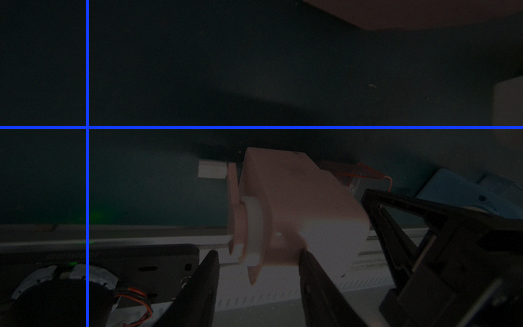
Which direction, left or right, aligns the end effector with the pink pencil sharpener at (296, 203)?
right
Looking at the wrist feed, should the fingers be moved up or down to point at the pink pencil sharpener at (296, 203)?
up
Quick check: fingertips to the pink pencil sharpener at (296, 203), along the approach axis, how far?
roughly 0.9 centimeters
